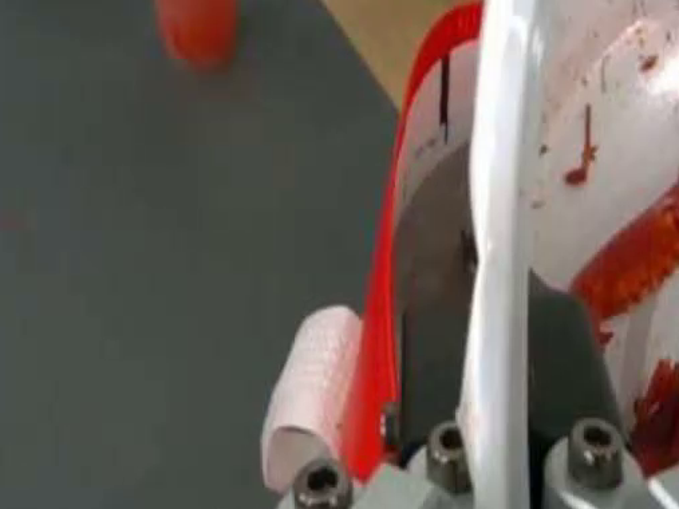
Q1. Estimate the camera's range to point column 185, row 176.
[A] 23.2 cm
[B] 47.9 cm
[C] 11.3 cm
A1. B

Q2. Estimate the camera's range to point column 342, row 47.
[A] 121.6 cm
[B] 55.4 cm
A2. B

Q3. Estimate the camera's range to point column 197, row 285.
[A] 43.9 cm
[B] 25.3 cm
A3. A

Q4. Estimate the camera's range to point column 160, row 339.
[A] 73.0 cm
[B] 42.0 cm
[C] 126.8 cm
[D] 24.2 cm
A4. B

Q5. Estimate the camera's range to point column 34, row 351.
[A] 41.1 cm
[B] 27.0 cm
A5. A

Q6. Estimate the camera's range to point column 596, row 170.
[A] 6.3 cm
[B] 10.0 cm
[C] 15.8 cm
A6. C

